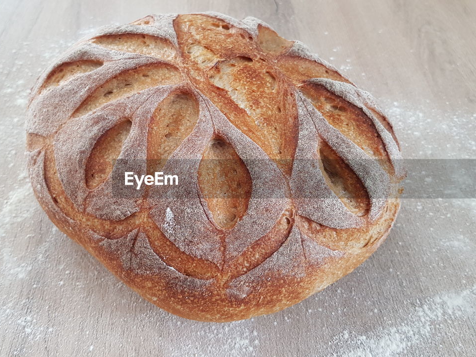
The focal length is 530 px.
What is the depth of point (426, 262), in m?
0.399
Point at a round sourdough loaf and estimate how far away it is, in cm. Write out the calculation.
Pixel: (224, 155)
Edge pixels: (29, 106), (394, 216)
Span in pixels = √((394 - 29)² + (216 - 106)²) = 381 px
Actual span ≈ 24.0 cm
Depth = focal length · actual span / span in pixels = 530 · 24.0 / 381 = 33.4 cm
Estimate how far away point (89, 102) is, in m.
0.356
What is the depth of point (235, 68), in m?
0.365
